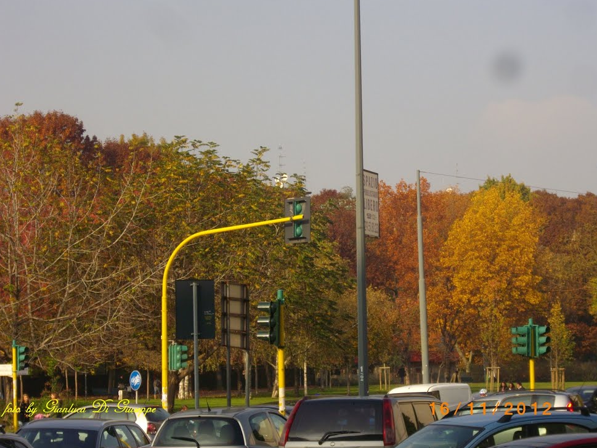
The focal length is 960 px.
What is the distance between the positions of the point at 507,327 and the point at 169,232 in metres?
30.5

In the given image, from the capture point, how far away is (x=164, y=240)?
1577 inches

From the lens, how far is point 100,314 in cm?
3496

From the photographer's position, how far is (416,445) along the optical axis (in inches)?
401

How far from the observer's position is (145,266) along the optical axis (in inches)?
1537

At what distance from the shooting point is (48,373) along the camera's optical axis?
1359 inches

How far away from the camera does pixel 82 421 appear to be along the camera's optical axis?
1434 centimetres

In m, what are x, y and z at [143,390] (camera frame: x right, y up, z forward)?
(-12.29, -13.22, 76.36)

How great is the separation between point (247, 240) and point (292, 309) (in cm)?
384

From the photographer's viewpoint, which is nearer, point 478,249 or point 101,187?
point 101,187

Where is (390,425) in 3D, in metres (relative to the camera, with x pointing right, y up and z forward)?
(1.14, -2.49, 11.88)

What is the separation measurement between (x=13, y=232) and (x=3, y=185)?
1.85m

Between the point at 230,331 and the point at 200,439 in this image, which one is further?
the point at 230,331

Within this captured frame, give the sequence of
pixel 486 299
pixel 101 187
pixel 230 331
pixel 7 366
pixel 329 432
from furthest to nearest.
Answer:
pixel 486 299 > pixel 101 187 > pixel 7 366 > pixel 230 331 > pixel 329 432

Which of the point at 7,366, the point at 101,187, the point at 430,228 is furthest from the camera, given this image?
the point at 430,228

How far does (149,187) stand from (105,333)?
6793mm

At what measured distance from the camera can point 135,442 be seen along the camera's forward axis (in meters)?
15.2

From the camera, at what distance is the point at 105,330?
3468 centimetres

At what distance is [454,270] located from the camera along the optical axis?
216 feet

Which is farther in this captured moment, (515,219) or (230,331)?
(515,219)

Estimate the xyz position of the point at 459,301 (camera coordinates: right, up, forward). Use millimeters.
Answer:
(10481, -5040, 62329)

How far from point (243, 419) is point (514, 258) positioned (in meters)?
49.7

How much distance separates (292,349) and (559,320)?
942 inches
